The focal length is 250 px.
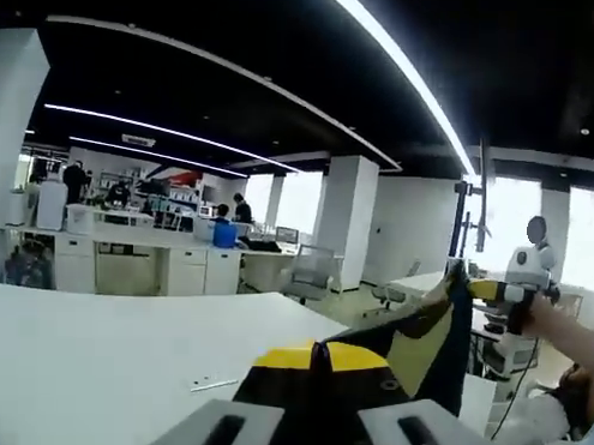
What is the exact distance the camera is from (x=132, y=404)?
1.104 ft

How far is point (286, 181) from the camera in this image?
659.2 cm

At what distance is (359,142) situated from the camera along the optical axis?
428.7 centimetres

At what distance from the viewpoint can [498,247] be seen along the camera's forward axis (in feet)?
11.511

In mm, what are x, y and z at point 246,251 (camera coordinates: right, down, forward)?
(-563, 315, 2776)

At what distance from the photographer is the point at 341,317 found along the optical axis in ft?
10.852

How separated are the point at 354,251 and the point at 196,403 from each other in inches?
179.24

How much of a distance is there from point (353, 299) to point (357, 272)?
0.754 meters

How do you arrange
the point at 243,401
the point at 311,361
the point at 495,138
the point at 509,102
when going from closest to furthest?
the point at 243,401, the point at 311,361, the point at 509,102, the point at 495,138

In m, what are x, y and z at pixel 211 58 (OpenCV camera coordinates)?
(-0.937, -1.748, 2.176)

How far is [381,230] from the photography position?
5484mm

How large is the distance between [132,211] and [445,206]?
21.794 ft

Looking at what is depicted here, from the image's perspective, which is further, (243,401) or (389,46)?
(389,46)

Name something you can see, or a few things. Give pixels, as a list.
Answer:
- black-and-yellow garment (436, 343)
- white worktop (66, 373)

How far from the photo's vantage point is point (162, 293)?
92.71 inches

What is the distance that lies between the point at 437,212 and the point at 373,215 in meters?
1.501

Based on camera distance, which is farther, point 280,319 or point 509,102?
point 509,102

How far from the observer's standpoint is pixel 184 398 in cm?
42.0
